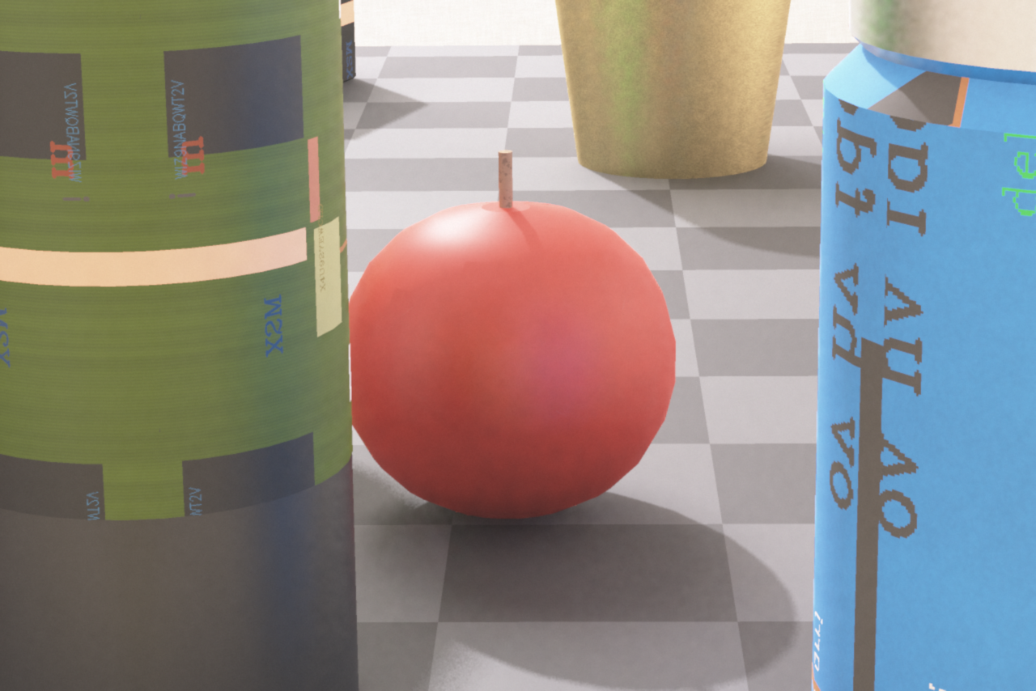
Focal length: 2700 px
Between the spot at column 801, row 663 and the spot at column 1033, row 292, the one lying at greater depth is the spot at column 801, row 663.
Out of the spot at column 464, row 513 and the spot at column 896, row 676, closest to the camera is the spot at column 896, row 676.
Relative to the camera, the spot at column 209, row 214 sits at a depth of 0.363m.
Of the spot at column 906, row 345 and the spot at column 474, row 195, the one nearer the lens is the spot at column 906, row 345.
